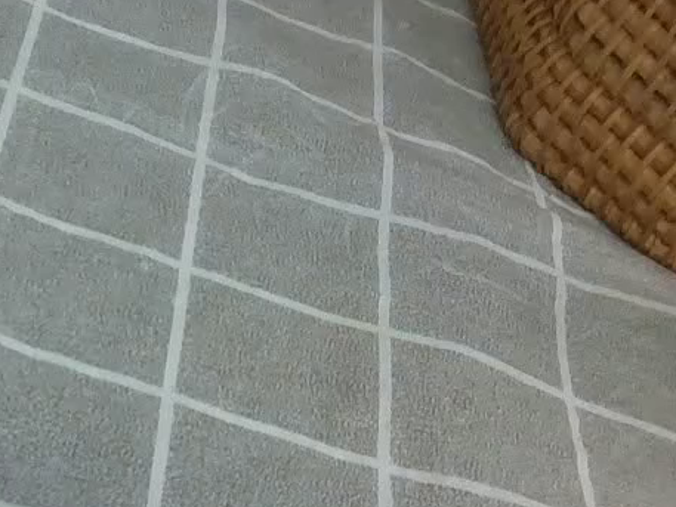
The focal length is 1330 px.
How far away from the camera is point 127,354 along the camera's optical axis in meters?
0.261

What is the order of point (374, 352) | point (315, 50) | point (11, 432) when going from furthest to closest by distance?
point (315, 50)
point (374, 352)
point (11, 432)

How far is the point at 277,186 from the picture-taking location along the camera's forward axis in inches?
12.90

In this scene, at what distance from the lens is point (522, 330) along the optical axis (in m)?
0.332

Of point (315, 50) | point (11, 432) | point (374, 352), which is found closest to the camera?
point (11, 432)

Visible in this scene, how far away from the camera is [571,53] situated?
382mm

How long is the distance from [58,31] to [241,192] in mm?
64

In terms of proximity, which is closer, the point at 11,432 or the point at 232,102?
the point at 11,432

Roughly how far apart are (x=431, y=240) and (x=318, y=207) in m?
0.031

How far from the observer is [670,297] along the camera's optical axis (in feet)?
1.234

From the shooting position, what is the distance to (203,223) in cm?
30.3

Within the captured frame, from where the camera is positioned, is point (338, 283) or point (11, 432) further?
point (338, 283)

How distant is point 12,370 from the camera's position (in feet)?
0.800

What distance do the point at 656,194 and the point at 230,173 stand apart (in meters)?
0.121

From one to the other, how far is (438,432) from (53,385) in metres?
0.087

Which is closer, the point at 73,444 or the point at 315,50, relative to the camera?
the point at 73,444

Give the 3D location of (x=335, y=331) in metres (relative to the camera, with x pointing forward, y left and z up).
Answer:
(0.298, 0.001, -0.017)

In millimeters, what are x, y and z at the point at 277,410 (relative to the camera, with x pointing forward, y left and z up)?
(271, 12, -32)

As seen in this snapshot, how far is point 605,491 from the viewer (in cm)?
30.3

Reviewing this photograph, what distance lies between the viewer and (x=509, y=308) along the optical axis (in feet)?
1.104

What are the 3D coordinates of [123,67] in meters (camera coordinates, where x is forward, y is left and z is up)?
(0.333, 0.053, 0.047)

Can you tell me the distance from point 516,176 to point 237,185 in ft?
0.321

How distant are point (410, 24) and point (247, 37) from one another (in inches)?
2.74
